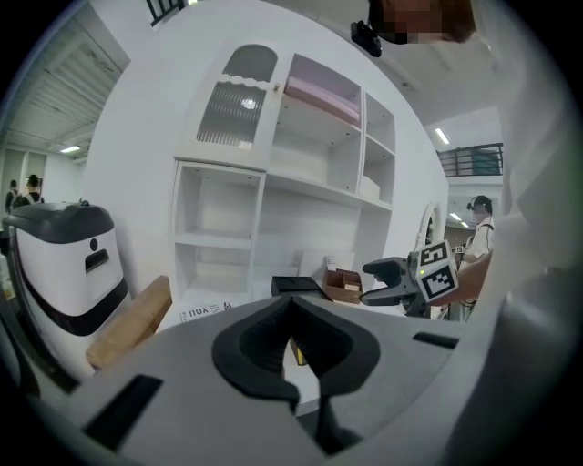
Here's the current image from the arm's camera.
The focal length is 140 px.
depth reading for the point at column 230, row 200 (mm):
643
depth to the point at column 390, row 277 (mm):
280
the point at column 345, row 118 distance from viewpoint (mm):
478
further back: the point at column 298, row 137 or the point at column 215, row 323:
point at column 298, row 137
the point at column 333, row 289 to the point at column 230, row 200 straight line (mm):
677
